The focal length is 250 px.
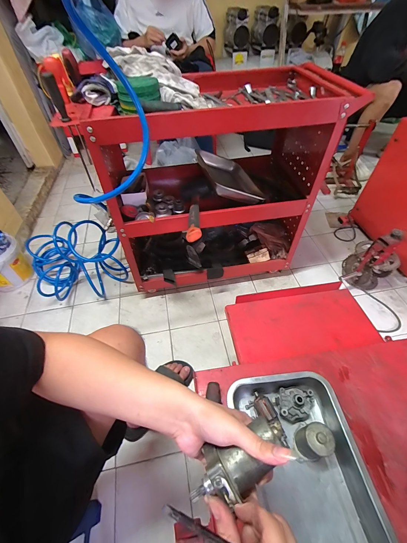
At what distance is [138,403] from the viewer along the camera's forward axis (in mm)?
314

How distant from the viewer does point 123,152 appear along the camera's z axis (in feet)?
6.453

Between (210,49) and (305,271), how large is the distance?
150.0 cm

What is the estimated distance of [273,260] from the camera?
1045 mm

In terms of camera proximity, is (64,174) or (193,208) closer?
(193,208)

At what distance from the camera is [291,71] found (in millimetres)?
829

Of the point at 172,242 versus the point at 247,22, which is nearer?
the point at 172,242

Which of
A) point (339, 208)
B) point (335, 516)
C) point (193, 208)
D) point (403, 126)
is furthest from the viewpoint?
point (339, 208)

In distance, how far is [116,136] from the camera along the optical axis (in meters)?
0.578

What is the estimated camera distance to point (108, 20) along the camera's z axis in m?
1.374

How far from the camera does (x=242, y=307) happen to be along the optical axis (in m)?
0.669

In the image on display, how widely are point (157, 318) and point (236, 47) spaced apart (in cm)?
218.4

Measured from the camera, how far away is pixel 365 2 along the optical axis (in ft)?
5.534

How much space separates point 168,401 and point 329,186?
1.697m

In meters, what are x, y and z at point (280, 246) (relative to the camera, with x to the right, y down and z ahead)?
(0.319, -0.103, 1.021)

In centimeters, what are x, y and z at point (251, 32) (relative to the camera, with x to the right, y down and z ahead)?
(38.4, -189.2, 196.3)

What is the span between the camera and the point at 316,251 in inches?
48.06

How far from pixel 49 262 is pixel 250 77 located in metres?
1.073

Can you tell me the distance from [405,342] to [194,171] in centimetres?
90.4

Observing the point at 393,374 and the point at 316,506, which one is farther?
the point at 393,374

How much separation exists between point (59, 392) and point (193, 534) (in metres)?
0.488

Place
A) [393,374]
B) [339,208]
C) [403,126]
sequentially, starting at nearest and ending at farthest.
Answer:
1. [393,374]
2. [403,126]
3. [339,208]

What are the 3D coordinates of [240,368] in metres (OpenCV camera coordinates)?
(0.083, 0.216, 0.554)
